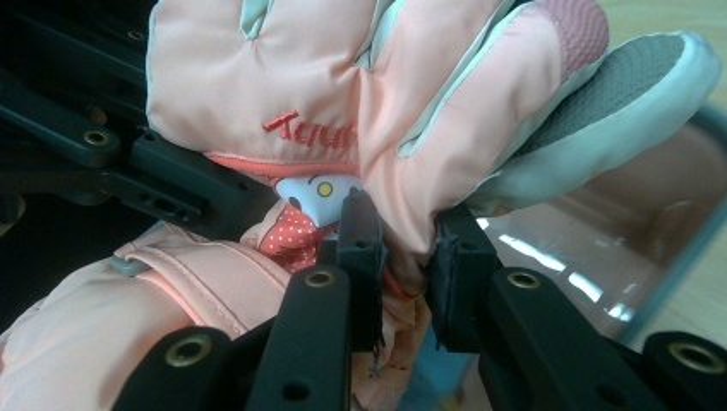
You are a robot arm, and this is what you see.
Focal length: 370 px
point (340, 71) depth estimate = 3.4 in
Euclidean point (714, 213)–point (432, 158) = 5.0 in
depth reading for point (492, 324) = 2.8 in
deeper object, point (714, 213) vs point (576, 278) = Point (576, 278)
camera depth of point (431, 180) = 3.3 in
point (189, 88) depth value = 3.4 in
point (432, 158) distance to camera = 3.2 in
